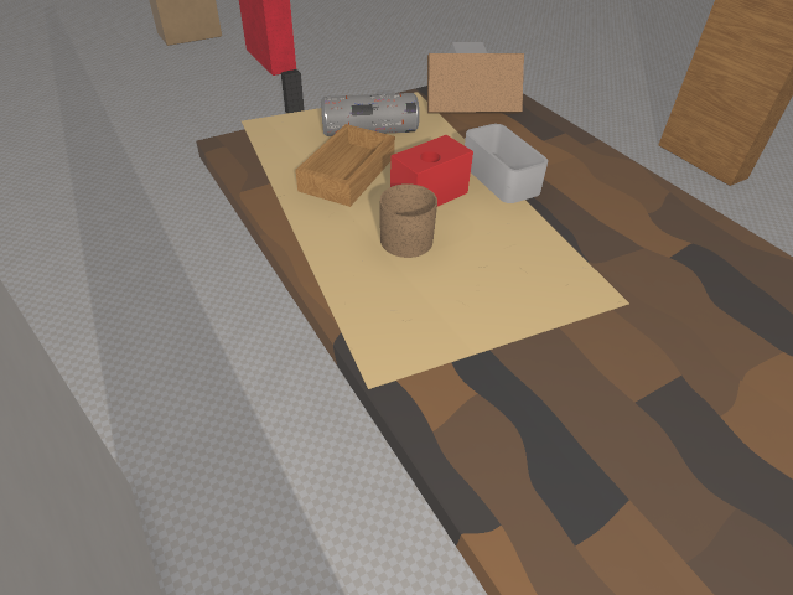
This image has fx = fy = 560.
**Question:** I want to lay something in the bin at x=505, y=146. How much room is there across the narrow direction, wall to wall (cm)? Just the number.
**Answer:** 5

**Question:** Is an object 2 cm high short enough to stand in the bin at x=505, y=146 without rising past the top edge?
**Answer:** Yes

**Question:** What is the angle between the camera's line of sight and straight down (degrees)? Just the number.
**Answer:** 46

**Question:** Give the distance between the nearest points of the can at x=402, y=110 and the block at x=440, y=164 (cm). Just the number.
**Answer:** 10

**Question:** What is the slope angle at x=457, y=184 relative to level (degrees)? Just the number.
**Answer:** 90

